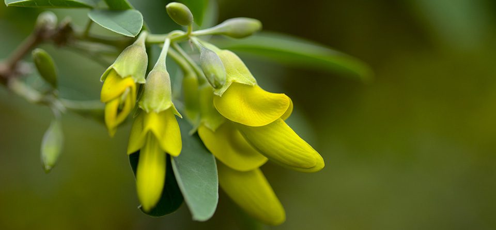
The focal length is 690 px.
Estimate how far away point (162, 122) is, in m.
0.114
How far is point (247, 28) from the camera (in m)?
0.133
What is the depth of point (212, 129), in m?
0.124
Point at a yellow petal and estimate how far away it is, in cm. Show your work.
Pixel: (283, 146)
Endpoints: (238, 125), (323, 166)
Size in the image = sqrt((323 - 238)^2 + (166 - 125)^2) = 94 px
Physical size: about 1.6 cm
Distance = focal length * physical size / size in the image = 690 * 1.6 / 94 = 11.7 cm
